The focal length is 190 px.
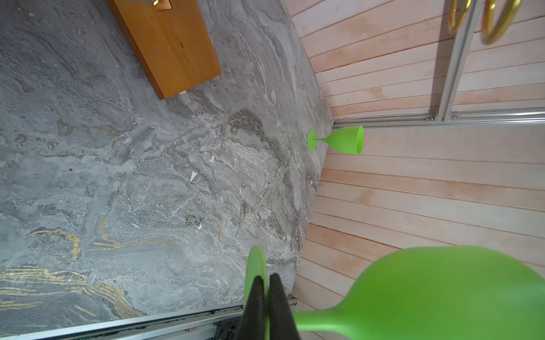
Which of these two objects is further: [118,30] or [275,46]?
[275,46]

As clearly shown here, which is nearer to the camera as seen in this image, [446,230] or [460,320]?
[460,320]

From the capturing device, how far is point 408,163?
0.736 metres

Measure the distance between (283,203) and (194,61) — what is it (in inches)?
16.56

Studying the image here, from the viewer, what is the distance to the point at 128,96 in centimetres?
25.6

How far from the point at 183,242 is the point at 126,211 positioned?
0.363 ft

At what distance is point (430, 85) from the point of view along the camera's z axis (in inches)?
25.27

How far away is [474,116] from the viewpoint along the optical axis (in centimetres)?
66.4

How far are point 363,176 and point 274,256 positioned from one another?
1.573ft

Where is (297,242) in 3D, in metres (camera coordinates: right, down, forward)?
(0.088, 0.248, 0.696)

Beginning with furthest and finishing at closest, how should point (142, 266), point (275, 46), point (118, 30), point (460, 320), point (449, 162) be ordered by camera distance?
point (449, 162) → point (275, 46) → point (142, 266) → point (118, 30) → point (460, 320)

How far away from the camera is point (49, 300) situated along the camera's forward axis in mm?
206

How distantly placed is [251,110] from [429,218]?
26.11 inches

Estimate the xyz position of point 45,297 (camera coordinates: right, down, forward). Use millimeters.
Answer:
(-257, 135, 204)

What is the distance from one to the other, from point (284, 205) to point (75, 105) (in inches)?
19.73

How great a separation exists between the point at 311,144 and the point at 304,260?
1.462ft

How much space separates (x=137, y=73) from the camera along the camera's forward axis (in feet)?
0.864

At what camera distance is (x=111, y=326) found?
0.842ft

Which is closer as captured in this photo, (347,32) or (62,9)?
(62,9)

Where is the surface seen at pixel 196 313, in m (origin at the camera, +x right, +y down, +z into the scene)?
(-0.152, 0.268, 0.369)

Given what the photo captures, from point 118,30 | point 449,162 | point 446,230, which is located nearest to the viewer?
point 118,30

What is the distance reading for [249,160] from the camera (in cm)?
45.6

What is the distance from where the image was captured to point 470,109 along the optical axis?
26.32 inches
